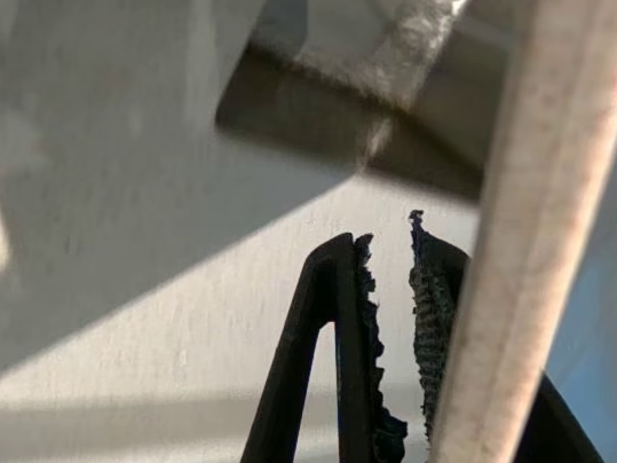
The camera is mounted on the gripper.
Let me check the distance from the spot at pixel (298, 177) to the spot at pixel (61, 9). Use centimetres. Just the number.
15.3
Please compute the straight-line distance between the spot at pixel (349, 201) and the spot at pixel (33, 243). Use centimetres. Just the number.
17.9
camera to the spot at pixel (24, 157) distance pls
Use centimetres. Just the number.
29.9
I need to know: is the spot at pixel (298, 177) nearer the camera than the spot at pixel (61, 9) is?
No
The spot at pixel (349, 201) is it farther from camera than the spot at pixel (137, 146)?
Yes
what depth is the spot at pixel (77, 422) at
Use centimetres. Just the number.
39.1
how far between the spot at pixel (77, 422) and the spot at pixel (137, 146)
Use centimetres. Just the number.
16.2
In this picture, how far from the camera is the spot at pixel (33, 243), in centimetres? Just the number.
32.3
